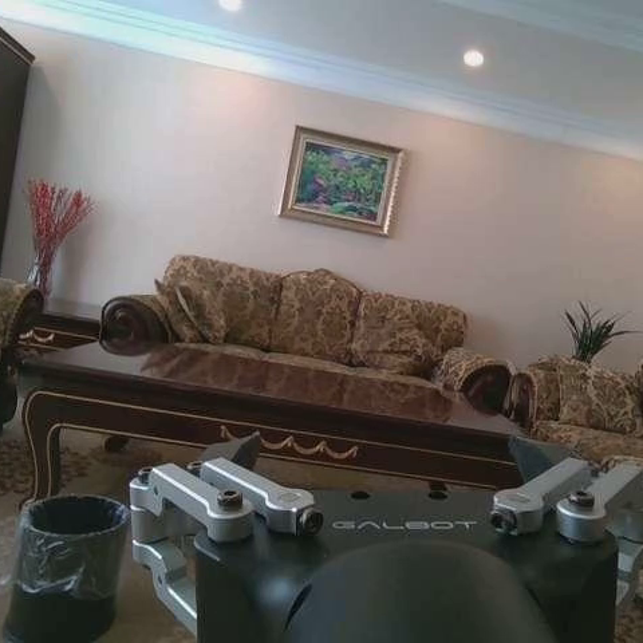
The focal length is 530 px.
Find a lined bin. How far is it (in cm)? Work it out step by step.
Position in the image: (66, 564)
Opposite edges: (15, 563), (117, 579)
Apparent size = sqrt((117 - 15)**2 + (579 - 563)**2) = 103 px
True size ~ 21.3 cm
Depth = focal length * true size / apparent size = 530 * 21.3 / 103 = 109.6 cm
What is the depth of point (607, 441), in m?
2.230
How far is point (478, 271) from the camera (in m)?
3.912
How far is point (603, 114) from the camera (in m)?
3.797
